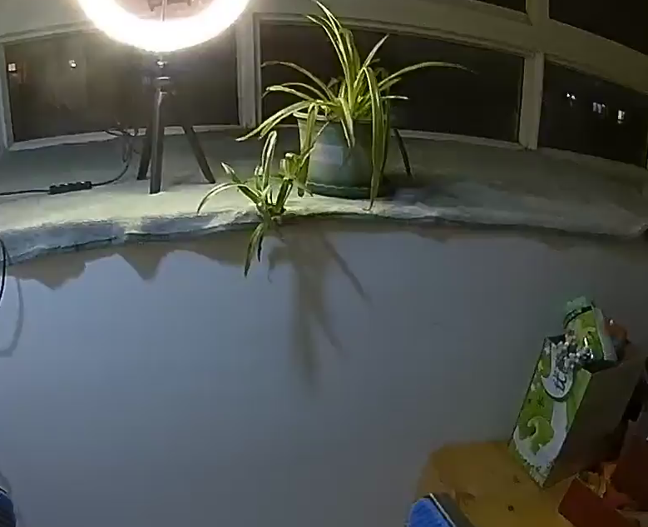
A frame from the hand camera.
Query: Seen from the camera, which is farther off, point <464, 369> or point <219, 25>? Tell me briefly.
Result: Of point <464, 369> and point <219, 25>, the camera is farther from point <464, 369>.
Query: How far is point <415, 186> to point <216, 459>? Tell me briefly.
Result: The vector from point <415, 186> to point <216, 459> has a length of 54.6cm.
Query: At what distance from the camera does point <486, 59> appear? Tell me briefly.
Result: From where the picture was taken, point <486, 59> is about 144.2cm away.
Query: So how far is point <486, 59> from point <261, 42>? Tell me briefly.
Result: The segment joining point <486, 59> and point <261, 42> has a length of 67.8cm.
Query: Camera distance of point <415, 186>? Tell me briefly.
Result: Looking through the camera, point <415, 186> is about 82.3cm away.
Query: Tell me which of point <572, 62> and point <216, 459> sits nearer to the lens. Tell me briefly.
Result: Between point <572, 62> and point <216, 459>, the one more in the foreground is point <216, 459>.
